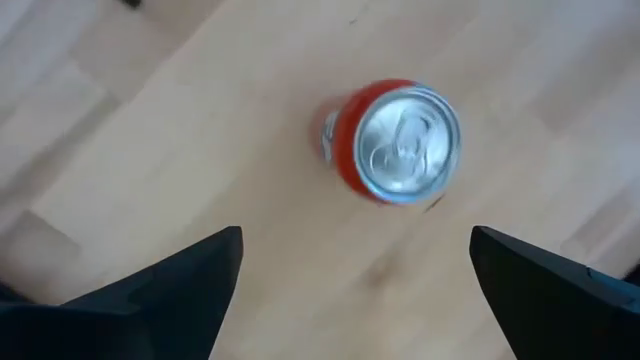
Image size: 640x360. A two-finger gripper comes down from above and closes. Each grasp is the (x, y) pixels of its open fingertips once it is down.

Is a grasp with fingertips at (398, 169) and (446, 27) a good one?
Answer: No

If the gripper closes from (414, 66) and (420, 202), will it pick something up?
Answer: Yes

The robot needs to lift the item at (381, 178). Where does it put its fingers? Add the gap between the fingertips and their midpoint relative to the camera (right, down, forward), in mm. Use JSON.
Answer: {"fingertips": [[364, 208], [406, 71]], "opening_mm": 89, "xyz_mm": [39, -26, 204]}

